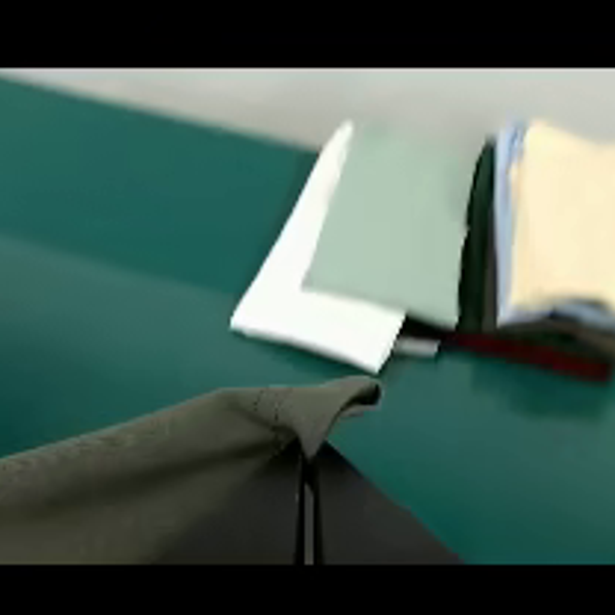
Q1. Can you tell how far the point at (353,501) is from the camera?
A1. In this image, the depth of the point at (353,501) is roughly 126 mm.

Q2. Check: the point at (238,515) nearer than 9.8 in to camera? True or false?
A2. true

